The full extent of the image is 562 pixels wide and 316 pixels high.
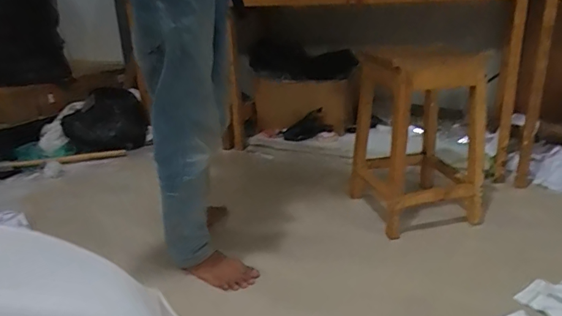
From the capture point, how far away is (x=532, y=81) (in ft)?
4.656

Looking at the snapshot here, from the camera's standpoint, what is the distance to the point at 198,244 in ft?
3.675

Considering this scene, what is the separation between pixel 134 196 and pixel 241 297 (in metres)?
0.736

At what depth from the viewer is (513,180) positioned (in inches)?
63.52

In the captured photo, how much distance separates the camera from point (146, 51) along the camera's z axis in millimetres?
867

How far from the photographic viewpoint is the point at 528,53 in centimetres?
139.6

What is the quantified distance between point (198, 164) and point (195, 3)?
13.38 inches

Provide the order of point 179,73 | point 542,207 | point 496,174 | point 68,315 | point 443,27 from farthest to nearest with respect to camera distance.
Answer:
point 443,27 > point 496,174 > point 542,207 > point 179,73 > point 68,315

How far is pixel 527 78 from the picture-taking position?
141.7cm

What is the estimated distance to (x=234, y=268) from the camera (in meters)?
1.114

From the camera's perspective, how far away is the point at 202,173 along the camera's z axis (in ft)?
3.304

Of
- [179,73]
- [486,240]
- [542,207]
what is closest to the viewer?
[179,73]

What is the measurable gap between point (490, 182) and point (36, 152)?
1.900m

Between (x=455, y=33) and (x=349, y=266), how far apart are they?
1185 millimetres

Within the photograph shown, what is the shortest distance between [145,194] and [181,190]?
722 millimetres

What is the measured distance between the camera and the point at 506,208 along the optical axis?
142.2cm

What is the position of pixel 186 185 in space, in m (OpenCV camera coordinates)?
(-0.217, 0.064, 1.006)

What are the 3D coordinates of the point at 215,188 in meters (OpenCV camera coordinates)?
(-0.228, 0.106, 1.532)

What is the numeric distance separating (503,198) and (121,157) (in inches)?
61.95

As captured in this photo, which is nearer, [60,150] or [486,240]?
[486,240]

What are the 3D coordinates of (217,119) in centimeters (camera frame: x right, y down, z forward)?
(-15.0, -9.1, 104.2)

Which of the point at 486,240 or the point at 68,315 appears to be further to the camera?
the point at 486,240

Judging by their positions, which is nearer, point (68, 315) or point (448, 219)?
point (68, 315)
